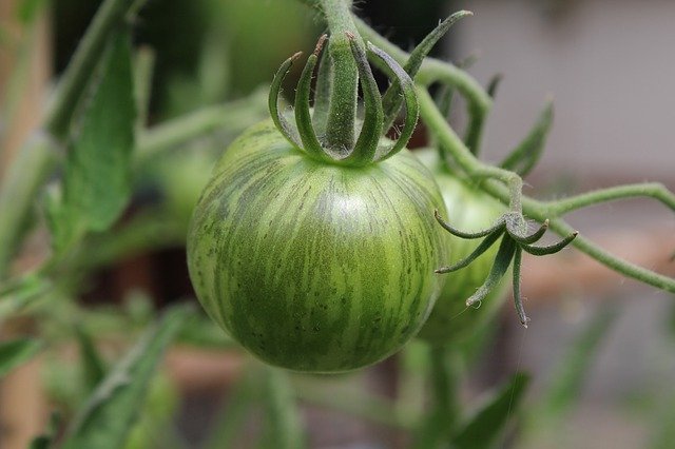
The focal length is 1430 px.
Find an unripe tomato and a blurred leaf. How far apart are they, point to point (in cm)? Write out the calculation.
Unripe tomato: pixel (316, 254), depth ≈ 24.9 cm
Blurred leaf: pixel (98, 153), depth ≈ 32.4 cm
Offset in the image plane ≈ 5.5 cm
Depth offset = 32.4 - 24.9 = 7.5 cm
Straight-line distance = √(offset in the image plane² + depth offset²) = √(5.5² + 7.5²) = 9.3 cm
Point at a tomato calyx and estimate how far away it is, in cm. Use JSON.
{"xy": [372, 109], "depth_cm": 24.4}
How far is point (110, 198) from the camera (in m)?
0.330
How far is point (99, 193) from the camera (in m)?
0.330
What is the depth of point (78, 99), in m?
0.343
